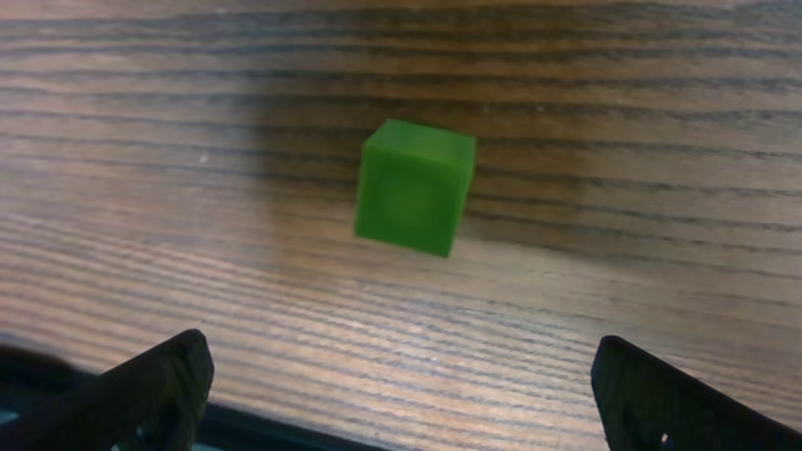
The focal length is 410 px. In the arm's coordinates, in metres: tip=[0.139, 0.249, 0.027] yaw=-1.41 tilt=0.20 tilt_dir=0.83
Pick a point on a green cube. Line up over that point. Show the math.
Green cube: at (416, 188)
Where the gripper would land: (428, 260)
Error right in the picture ≈ 0.001 m
Error up in the picture ≈ 0.035 m
Picture right, in the arm's axes = (cos(yaw), sin(yaw)) = (cos(-1.41), sin(-1.41)) = (0.160, -0.987)
Picture up, in the arm's axes = (-sin(yaw), cos(yaw)) = (0.987, 0.160)
Move = error right · picture right + error up · picture up = 0.001 · (0.160, -0.987) + 0.035 · (0.987, 0.160) = (0.035, 0.005) m
Goal = tip + move = (0.139, 0.249) + (0.035, 0.005) = (0.174, 0.254) m
Distance to move = √(0.035² + 0.005²) = 0.035 m
Lined up to begin with (within 0.02 m)? 0.035 ≥ 0.02, so no
